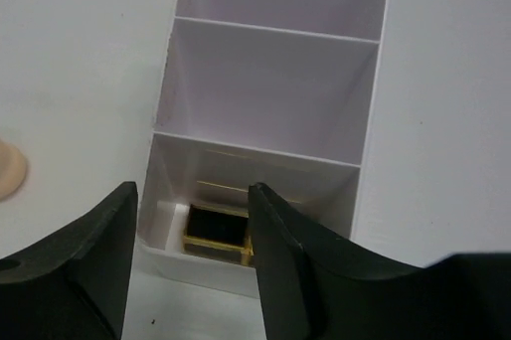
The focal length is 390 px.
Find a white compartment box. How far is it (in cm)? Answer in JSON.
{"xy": [275, 42], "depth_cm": 18.2}
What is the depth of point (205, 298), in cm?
22.6
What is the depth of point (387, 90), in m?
0.29
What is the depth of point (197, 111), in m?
0.25
